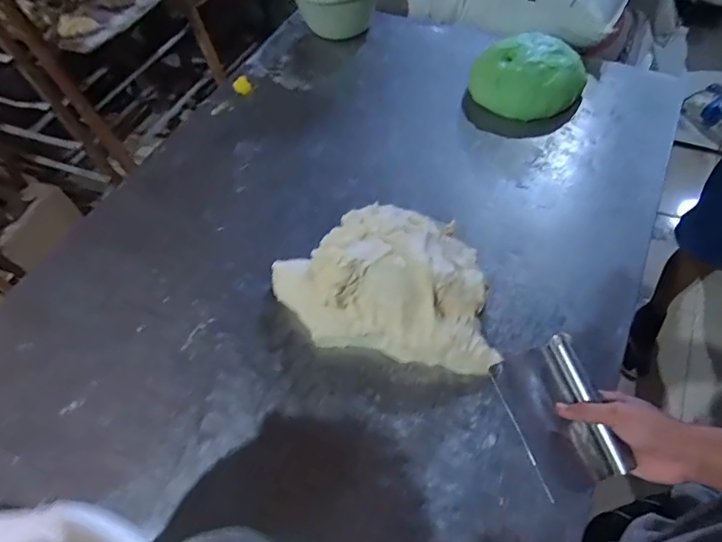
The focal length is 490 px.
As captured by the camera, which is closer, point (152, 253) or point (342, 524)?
point (342, 524)

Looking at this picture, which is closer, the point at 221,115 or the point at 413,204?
the point at 413,204

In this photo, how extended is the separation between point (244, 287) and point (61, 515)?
44.1 cm

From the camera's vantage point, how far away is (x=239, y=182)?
0.888 metres

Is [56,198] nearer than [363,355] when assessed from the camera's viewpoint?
No

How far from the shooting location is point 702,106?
183.8 centimetres

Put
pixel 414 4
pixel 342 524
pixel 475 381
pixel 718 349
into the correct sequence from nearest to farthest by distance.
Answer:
pixel 342 524, pixel 475 381, pixel 414 4, pixel 718 349

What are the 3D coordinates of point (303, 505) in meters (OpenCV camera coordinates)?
(-0.066, 0.279, 0.590)

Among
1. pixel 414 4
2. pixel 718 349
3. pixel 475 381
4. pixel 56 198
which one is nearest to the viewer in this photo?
pixel 475 381

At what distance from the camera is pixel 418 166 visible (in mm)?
844

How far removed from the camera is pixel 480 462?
58.9 cm

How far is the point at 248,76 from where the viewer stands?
108.7cm

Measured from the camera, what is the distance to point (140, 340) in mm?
749

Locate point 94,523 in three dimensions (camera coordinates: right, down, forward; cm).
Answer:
(-17.9, 17.2, 35.7)

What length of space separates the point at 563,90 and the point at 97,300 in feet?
2.799

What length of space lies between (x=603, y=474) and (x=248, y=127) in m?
0.856

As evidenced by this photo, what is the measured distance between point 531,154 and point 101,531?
0.795 metres

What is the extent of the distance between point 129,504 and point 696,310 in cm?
163.5

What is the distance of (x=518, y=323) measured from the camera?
2.238ft

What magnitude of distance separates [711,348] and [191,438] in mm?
1555

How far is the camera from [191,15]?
1.737 m

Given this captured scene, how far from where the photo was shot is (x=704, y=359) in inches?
56.13

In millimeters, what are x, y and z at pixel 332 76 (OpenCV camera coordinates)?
(-52, -389, 993)
